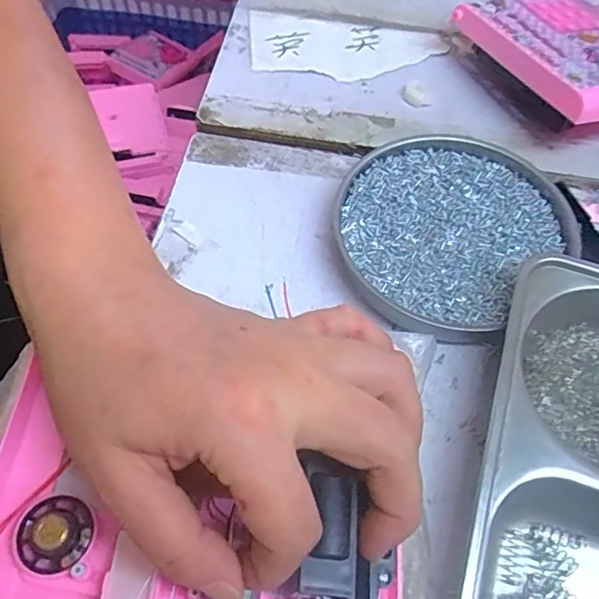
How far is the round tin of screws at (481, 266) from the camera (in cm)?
33.8
